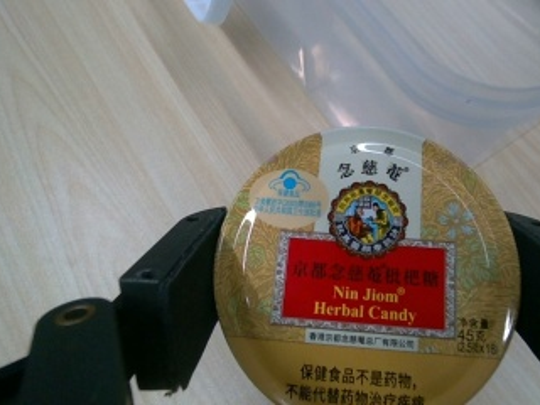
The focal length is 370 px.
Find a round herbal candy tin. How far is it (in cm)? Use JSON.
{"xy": [368, 282], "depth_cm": 7.6}
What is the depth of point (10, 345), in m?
0.175
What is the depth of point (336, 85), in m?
0.224
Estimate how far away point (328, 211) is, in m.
0.079
